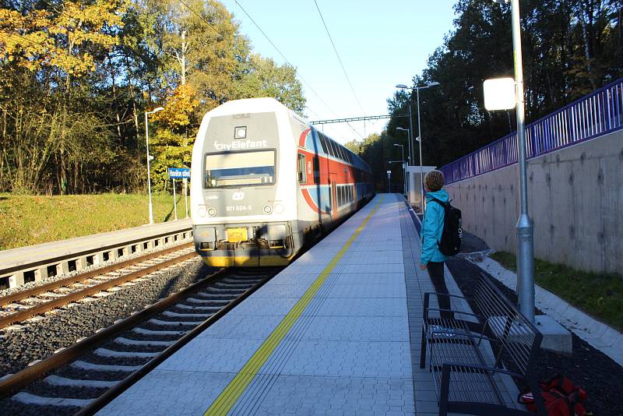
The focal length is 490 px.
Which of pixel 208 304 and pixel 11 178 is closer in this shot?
pixel 208 304

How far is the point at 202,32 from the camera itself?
37.0 meters

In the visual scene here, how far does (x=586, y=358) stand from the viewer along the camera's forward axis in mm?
4855

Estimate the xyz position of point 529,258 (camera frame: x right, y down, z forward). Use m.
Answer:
(2.25, 0.52, 5.07)

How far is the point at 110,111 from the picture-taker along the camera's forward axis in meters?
30.6

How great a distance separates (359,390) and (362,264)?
609 cm

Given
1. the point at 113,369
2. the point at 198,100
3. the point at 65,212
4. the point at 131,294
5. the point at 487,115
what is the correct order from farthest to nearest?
the point at 487,115
the point at 198,100
the point at 65,212
the point at 131,294
the point at 113,369

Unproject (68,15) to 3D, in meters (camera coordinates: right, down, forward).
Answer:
(-11.56, -9.12, 23.28)

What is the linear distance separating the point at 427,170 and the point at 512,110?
8.08m

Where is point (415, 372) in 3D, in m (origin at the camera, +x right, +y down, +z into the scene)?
(0.90, 1.42, 4.23)

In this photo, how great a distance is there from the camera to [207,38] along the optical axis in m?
37.3

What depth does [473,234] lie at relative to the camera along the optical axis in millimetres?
16453

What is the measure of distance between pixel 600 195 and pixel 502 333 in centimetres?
402

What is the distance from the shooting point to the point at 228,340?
5391 mm

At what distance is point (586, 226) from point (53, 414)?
711 centimetres

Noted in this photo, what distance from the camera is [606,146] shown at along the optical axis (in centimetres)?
675

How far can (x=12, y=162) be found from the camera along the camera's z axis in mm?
23094

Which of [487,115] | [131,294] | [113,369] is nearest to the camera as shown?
[113,369]

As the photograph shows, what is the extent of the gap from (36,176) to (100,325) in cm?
1945

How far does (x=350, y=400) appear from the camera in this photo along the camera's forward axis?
12.3 ft

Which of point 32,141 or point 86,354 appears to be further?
point 32,141

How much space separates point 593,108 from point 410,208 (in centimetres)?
2311

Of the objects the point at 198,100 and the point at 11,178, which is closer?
the point at 11,178
